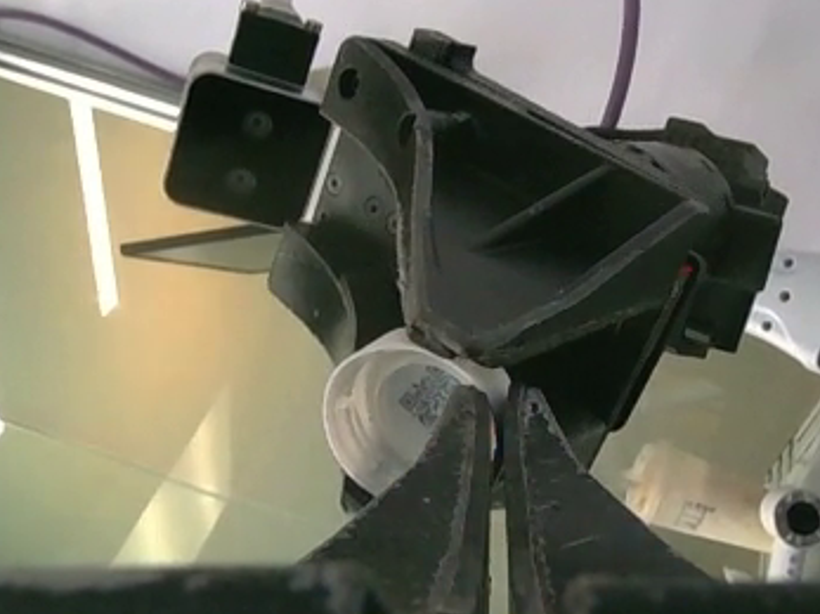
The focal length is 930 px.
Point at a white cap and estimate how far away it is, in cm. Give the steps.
Position in the image: (386, 395)
Edge pixels: (332, 445), (463, 360)
Size in the image = sqrt((463 - 332)^2 + (445 - 360)^2) = 156 px
True size ≈ 2.6 cm
Depth = focal length * true size / size in the image = 930 * 2.6 / 156 = 15.5 cm
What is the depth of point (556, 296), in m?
0.163
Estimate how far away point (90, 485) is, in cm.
159.9
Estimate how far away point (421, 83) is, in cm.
22.6
